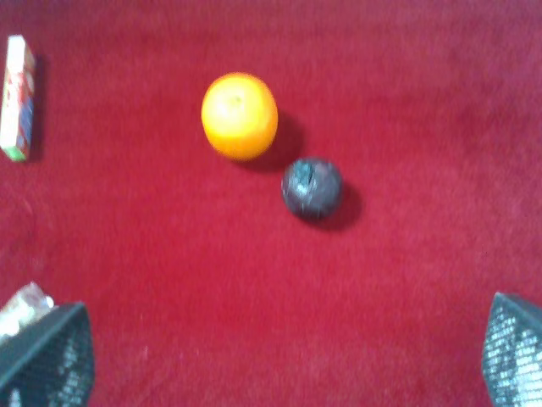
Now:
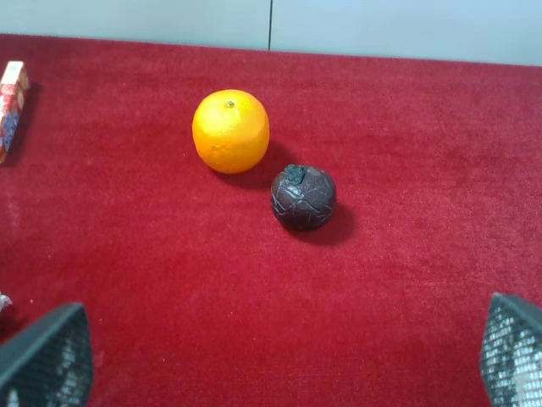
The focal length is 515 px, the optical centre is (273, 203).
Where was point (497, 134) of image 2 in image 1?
[514, 85]
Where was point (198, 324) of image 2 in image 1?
[223, 316]
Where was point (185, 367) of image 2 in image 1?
[216, 356]
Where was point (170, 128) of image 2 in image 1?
[180, 103]
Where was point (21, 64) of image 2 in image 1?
[22, 40]
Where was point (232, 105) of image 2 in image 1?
[239, 100]
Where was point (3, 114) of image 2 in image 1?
[18, 110]
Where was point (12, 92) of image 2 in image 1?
[21, 82]
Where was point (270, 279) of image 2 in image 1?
[284, 269]
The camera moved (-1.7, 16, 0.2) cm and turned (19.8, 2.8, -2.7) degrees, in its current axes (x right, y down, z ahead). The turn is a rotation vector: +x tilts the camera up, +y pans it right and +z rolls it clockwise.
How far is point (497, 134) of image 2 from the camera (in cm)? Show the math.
Match in image 1: (514, 85)
Lens distortion: small
With the camera's turn undone = (514, 85) rotated by (-19.8, -2.8, 2.7) degrees = (482, 276)
Parallax in y = 276 - 134 = 142 px
Pixels from centre = 276 - 203 = 73 px
Depth = (focal length * move down - pixels from centre * move ahead) / parallax = (515 * 16 - 73 * 0.2) / 142 = (8240 - 14.6) / 142 = 8225.4 / 142 = 57.9 cm
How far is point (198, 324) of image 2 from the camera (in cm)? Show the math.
Match in image 1: (223, 316)
Lens distortion: small
With the camera's turn undone = (223, 316) rotated by (-19.8, -2.8, 2.7) degrees = (177, 525)
Parallax in y = 525 - 324 = 201 px
Pixels from centre = 525 - 203 = 322 px
Depth = (focal length * move down - pixels from centre * move ahead) / parallax = (515 * 16 - 322 * 0.2) / 201 = (8240 - 64.4) / 201 = 8175.6 / 201 = 40.7 cm
